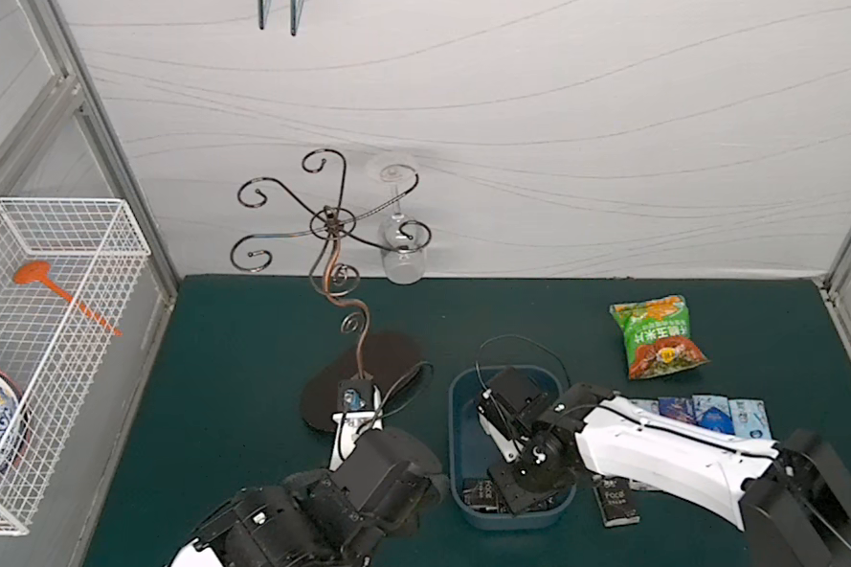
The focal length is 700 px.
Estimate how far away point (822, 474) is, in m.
0.527
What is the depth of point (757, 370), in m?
1.120
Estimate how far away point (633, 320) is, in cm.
112.7
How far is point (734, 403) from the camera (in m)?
1.045
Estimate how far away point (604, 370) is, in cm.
110.2
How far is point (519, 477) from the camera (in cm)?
80.0
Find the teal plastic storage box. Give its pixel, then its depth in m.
(472, 451), 1.012 m
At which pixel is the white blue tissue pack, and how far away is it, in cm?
(750, 417), 102.6 cm
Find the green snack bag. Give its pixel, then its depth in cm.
(658, 337), 109.7 cm
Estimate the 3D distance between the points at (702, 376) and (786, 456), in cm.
58.3
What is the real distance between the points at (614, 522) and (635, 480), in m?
0.325
